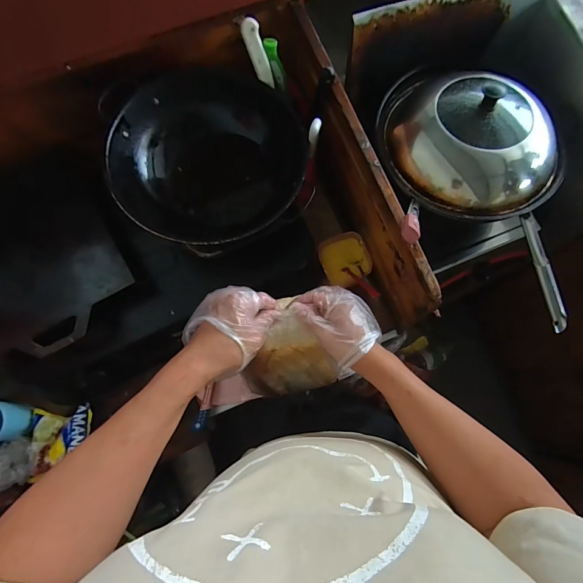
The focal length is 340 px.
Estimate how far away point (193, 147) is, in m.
0.53
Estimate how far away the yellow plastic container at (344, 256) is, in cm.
70.0
